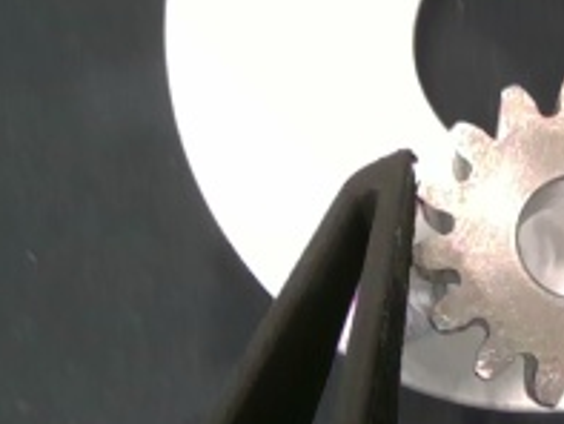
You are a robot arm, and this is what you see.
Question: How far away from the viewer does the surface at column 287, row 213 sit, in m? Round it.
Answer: 0.17 m

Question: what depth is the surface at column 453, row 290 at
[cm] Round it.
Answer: 11 cm

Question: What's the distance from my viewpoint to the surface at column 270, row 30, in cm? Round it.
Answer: 17 cm

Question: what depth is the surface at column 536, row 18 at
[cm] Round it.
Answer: 17 cm

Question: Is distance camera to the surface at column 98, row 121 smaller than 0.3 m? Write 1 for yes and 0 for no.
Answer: 1

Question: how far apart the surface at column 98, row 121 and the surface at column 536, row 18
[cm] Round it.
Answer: 8 cm

